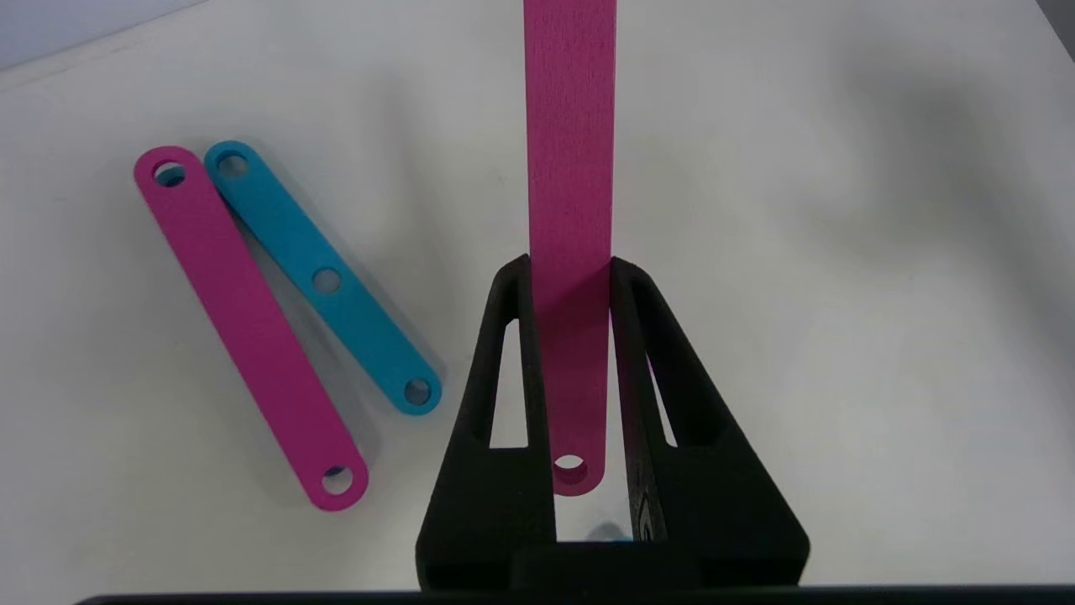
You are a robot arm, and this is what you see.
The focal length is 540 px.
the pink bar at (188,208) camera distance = 6.9 inches
